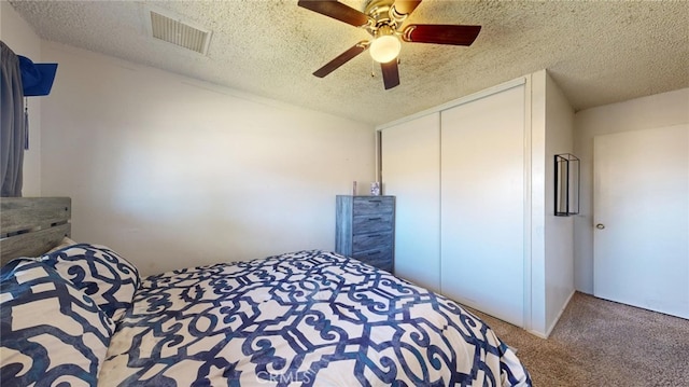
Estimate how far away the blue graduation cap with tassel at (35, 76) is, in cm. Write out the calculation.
Edge pixels: (25, 56), (25, 97)
Real size ~ 23.0 cm
Size in pixels = 97 - 56 = 41 px
Focal length ~ 230 px
Distance from the camera = focal length * real size / size in pixels = 230 * 23.0 / 41 = 129.0 cm
